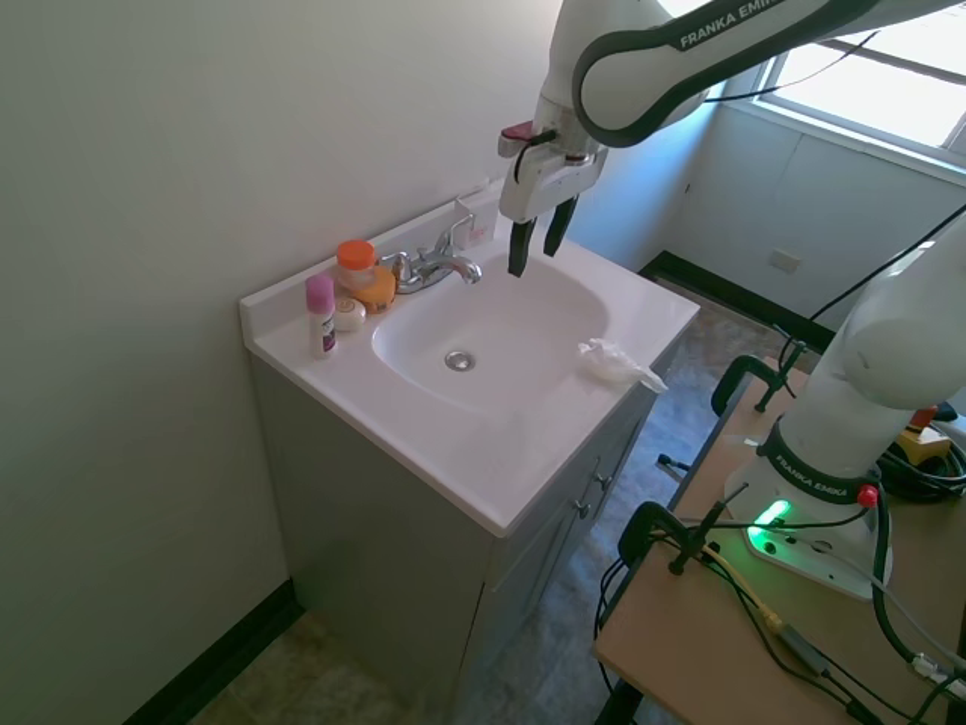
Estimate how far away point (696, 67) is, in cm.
50.2
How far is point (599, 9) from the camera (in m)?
0.591
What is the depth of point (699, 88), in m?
0.511
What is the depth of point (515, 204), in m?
0.680
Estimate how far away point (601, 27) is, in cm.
60.0
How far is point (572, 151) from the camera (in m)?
0.681
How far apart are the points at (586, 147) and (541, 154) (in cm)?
5.7
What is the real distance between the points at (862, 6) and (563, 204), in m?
0.402
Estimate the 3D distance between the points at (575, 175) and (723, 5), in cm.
28.8
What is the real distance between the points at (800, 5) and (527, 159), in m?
0.285
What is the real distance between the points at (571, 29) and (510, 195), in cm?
17.8
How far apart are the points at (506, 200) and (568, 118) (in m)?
0.111
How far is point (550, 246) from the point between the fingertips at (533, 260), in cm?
4.0
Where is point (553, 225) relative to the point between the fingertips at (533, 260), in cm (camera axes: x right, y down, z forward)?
2.8, -4.9, 0.2
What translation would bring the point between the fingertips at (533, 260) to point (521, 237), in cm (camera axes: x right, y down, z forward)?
-2.2, -1.6, -7.6
